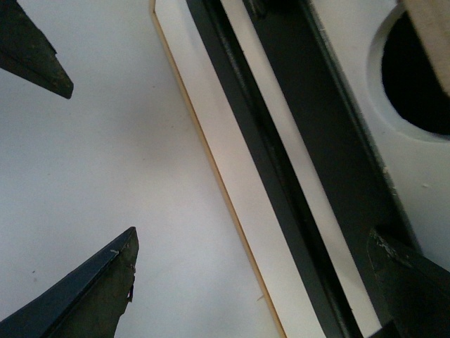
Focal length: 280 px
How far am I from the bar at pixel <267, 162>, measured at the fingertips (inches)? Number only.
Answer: 1.1
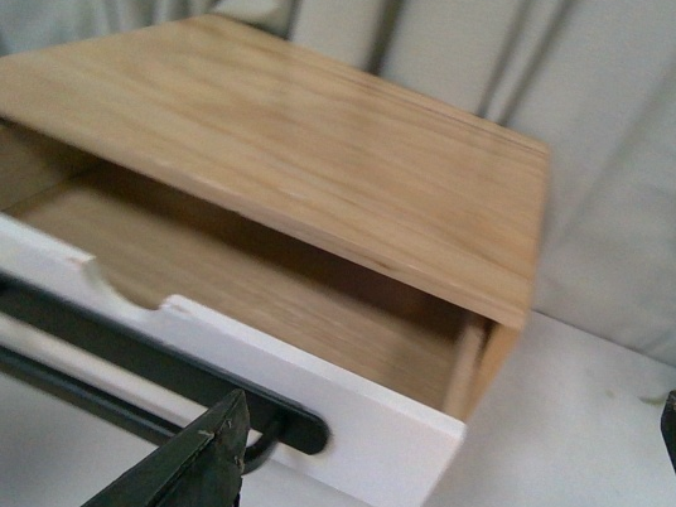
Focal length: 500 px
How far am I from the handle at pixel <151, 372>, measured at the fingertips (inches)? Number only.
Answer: 7.4
